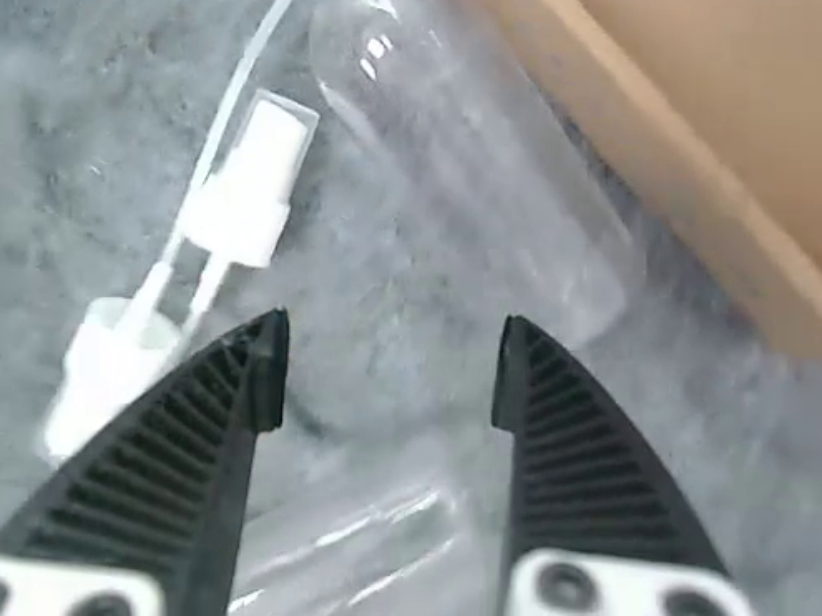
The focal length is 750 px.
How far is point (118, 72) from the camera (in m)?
0.203
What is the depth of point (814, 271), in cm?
16.8
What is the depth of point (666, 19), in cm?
21.5
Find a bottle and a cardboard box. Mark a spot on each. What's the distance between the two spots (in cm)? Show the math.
Bottle: at (414, 68), depth ≈ 20.9 cm
Cardboard box: at (694, 14), depth ≈ 21.5 cm
Gap across the image ≈ 8.2 cm
Depth gap = 21.5 − 20.9 = 0.6 cm
Straight-line distance = √(gap across the image² + depth gap²) = √(8.2² + 0.6²) = 8.2 cm
